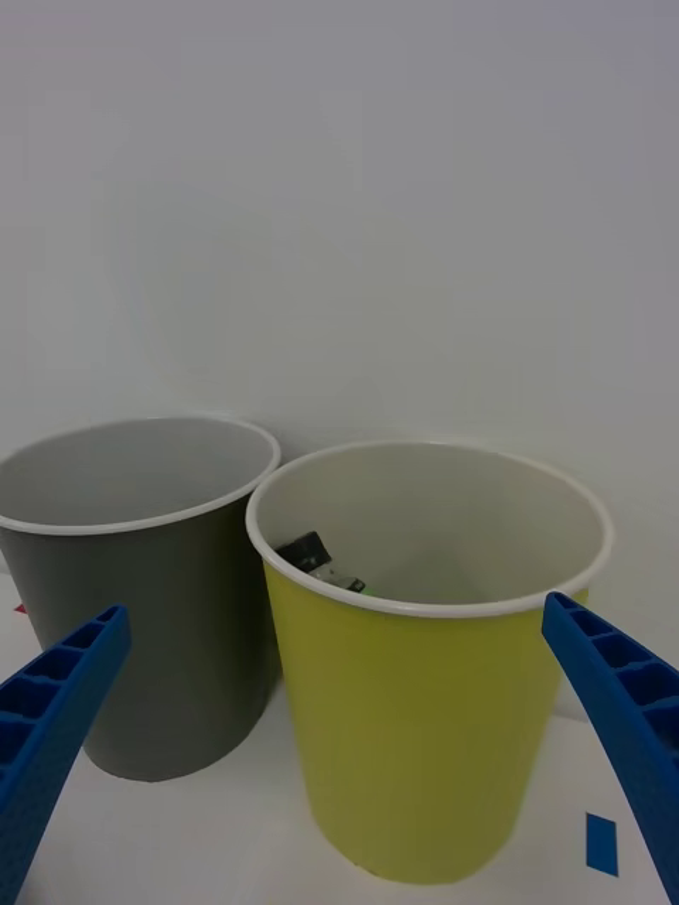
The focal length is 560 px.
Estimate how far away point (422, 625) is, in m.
0.241
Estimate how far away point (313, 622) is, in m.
0.270
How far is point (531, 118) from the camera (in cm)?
31.9
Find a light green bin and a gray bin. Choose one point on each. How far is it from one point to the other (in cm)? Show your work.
Light green bin: pixel (419, 736), depth ~ 28.1 cm
Gray bin: pixel (157, 666), depth ~ 36.1 cm
Difference across the image ~ 15.9 cm
Depth difference = 36.1 - 28.1 = 8.0 cm
Distance = sqrt(difference across the image**2 + depth difference**2) = sqrt(15.9**2 + 8.0**2) = 17.8 cm
